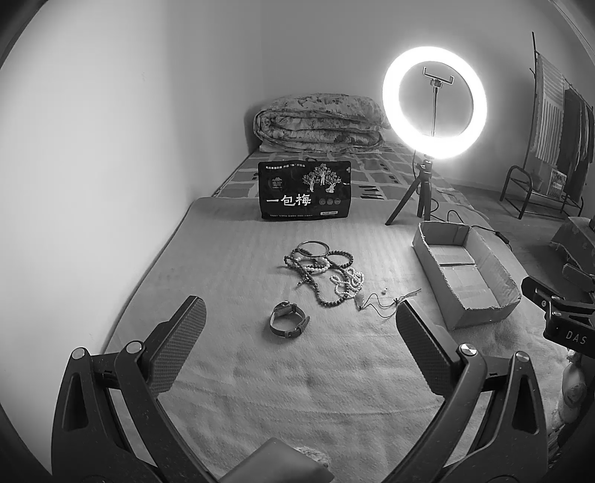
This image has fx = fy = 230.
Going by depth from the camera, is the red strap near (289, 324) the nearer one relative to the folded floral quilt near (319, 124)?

Yes

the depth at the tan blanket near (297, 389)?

25.9 centimetres

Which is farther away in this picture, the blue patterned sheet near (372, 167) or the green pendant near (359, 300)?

The blue patterned sheet

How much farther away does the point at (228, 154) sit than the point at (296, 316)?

56.8 centimetres

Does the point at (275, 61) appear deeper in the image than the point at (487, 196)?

No

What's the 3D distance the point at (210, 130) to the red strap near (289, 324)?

72.7 centimetres

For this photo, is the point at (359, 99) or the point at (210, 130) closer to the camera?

The point at (210, 130)

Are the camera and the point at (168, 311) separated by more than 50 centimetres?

No

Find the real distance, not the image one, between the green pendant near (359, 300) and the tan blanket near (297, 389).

19.1 centimetres

